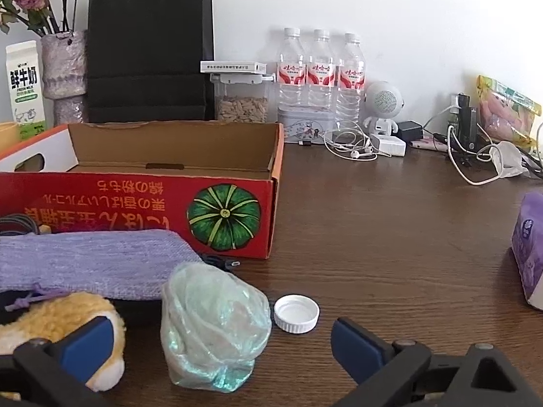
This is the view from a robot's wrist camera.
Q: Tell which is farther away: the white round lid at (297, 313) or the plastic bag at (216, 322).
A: the white round lid
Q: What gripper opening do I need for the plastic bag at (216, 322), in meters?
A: 0.053 m
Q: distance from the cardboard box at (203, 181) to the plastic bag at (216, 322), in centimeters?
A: 13.4 cm
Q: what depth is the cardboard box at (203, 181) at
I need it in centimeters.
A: 27.2 cm
